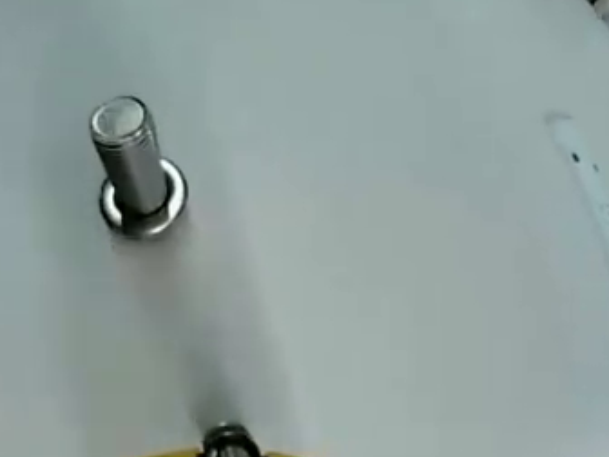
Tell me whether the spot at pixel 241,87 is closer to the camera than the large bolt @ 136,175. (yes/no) No
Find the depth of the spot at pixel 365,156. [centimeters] 19.7
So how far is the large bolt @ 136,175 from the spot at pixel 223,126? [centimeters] 8.0
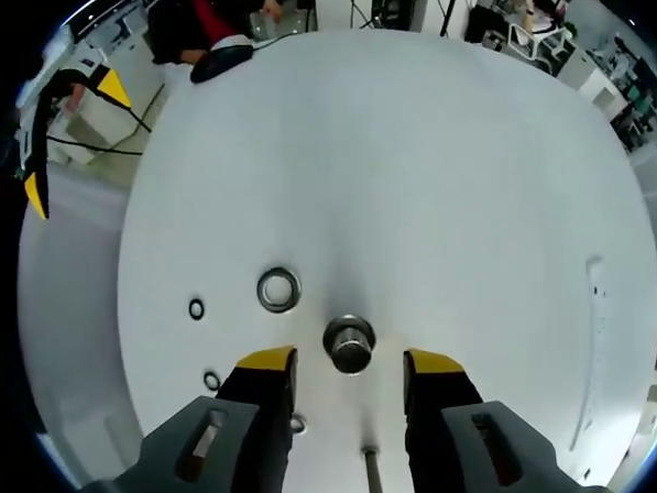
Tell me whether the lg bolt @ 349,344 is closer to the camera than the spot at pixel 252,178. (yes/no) Yes
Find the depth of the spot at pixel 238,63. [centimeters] 25.9
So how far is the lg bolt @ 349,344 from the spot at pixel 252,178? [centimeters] 16.9
